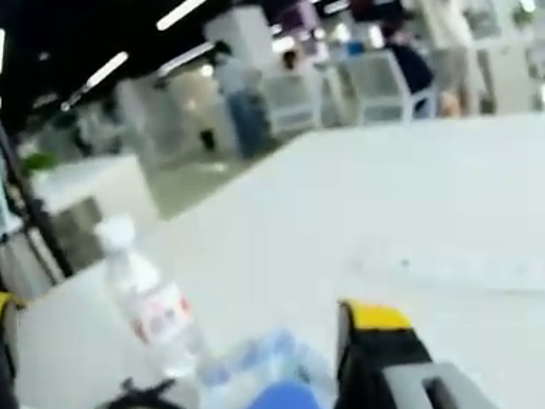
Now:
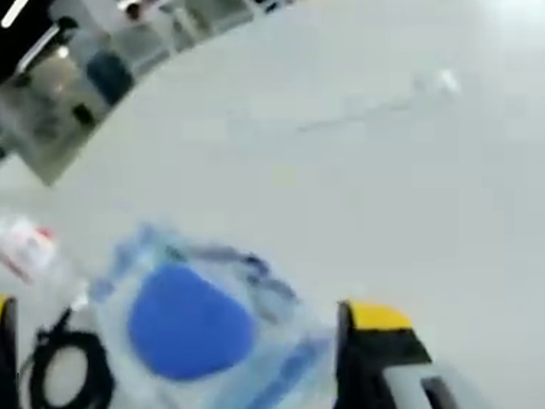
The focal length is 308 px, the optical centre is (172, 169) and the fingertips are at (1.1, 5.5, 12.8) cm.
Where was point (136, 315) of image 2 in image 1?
out of view
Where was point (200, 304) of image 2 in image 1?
out of view
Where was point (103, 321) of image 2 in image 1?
[206, 408]
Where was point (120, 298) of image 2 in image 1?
[233, 394]
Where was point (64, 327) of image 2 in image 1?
[160, 394]
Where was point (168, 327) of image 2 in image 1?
out of view
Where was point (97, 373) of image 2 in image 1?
out of view
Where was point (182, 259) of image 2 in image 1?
[307, 381]
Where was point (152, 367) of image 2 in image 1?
out of view
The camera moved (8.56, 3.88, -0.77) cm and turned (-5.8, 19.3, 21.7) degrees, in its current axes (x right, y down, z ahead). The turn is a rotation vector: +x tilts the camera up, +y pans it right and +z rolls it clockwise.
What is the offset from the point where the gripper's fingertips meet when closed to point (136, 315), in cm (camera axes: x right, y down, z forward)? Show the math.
In image 1: out of view, so can't triangulate
Estimated depth ≈ 22.5 cm
Right of the camera ≈ -2.9 cm
Down from the camera ≈ 11.7 cm
Offset = (right, down, depth) - fingertips = (-2.9, 11.7, 22.5) - (1.1, 5.5, 12.8) = (-4.0, 6.2, 9.7) cm
Between the fingers? no
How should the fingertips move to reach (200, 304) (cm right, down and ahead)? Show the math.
In image 1: out of view, so can't triangulate
Estimated depth ≈ 20.1 cm
Right of the camera ≈ 1.9 cm
Down from the camera ≈ 9.5 cm
Offset = (right, down, depth) - fingertips = (1.9, 9.5, 20.1) - (1.1, 5.5, 12.8) = (0.8, 4.0, 7.3) cm
Between the fingers? no
